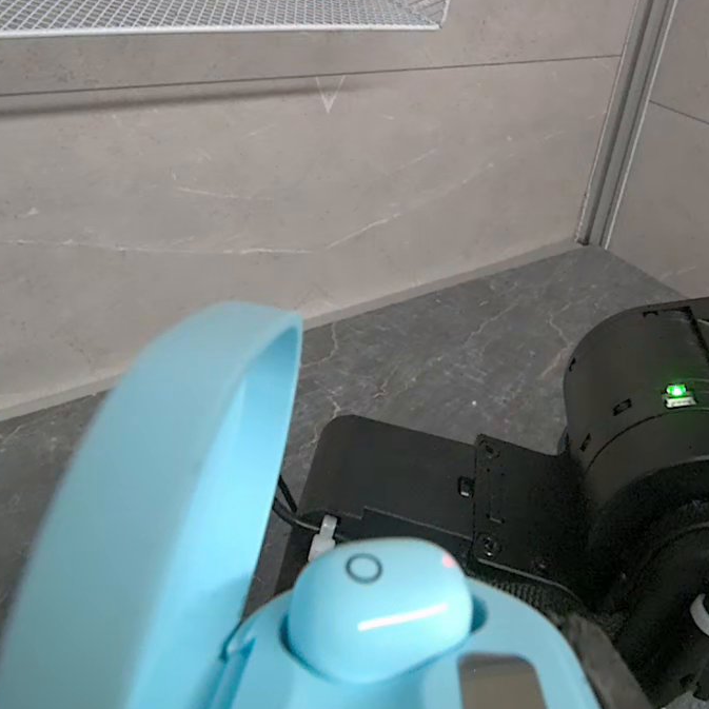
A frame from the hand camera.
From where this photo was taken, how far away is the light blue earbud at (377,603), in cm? 7.8cm
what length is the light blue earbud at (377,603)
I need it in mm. 21mm
